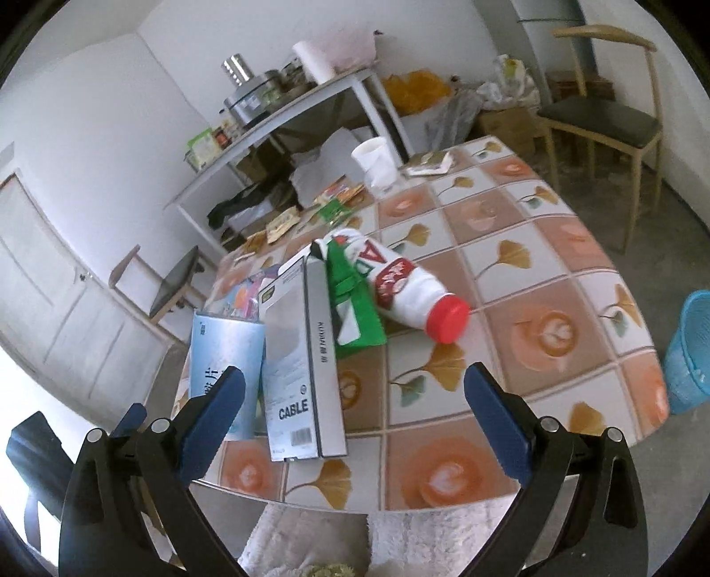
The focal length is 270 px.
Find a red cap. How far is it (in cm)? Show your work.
Pixel: (447, 319)
Edges: (434, 340), (460, 299)
Span in the image = sqrt((460 - 434)^2 + (340 - 299)^2) = 49 px
Physical span ≈ 3.9 cm
Depth = focal length * physical span / span in the image = 270 * 3.9 / 49 = 21.5 cm
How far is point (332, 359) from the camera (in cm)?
21.3
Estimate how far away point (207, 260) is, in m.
1.449
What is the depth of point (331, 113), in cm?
161.6
